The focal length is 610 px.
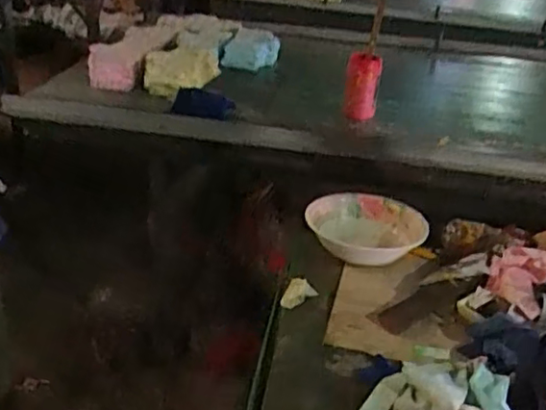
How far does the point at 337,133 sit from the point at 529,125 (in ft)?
1.879

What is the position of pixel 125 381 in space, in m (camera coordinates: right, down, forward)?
(-0.487, 0.586, 2.006)

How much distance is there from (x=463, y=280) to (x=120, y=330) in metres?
1.583

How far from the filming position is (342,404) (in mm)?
713

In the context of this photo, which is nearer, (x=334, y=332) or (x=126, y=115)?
(x=334, y=332)

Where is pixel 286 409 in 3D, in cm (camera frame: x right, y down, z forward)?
(1.7, 24.5, 71.6)

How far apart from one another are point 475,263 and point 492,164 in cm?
68.8

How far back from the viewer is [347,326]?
841 mm

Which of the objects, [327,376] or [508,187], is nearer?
[327,376]

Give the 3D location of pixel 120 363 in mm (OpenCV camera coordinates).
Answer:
(-522, 545, 2087)

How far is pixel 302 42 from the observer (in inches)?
107.34

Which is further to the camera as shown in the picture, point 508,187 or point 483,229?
point 508,187

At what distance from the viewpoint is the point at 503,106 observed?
2.118 meters

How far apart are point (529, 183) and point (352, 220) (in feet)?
2.332

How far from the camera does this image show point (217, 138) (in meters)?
1.607

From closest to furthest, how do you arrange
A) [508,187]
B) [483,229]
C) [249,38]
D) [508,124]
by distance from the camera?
[483,229] → [508,187] → [508,124] → [249,38]

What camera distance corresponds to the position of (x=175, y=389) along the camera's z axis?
196.2 centimetres

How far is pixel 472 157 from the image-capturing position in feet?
5.113

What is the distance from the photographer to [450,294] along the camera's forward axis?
35.02 inches

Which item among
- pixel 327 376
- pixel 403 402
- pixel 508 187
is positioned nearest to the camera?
pixel 403 402

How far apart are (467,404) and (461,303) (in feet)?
0.658

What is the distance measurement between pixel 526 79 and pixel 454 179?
932 mm

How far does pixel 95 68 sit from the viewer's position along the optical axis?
182.4cm
